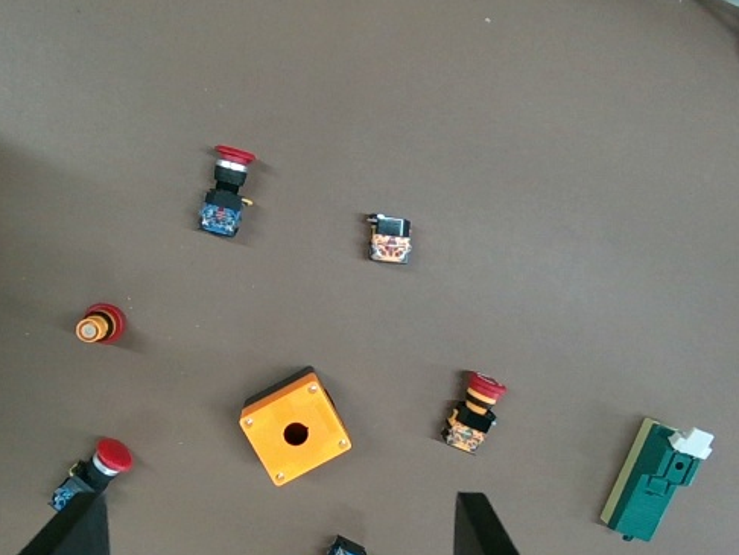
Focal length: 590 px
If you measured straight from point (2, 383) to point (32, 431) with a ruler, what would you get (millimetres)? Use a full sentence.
The direct distance between point (2, 383) and point (32, 431) works out to 54 mm.

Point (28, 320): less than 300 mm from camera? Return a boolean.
false

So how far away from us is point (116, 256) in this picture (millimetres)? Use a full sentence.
From where the picture was taken, point (116, 256) is about 545 mm away.

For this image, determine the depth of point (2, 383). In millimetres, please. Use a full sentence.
The photo places point (2, 383) at a depth of 537 mm.

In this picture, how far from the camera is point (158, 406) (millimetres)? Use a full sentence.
The depth of point (158, 406) is 560 mm.

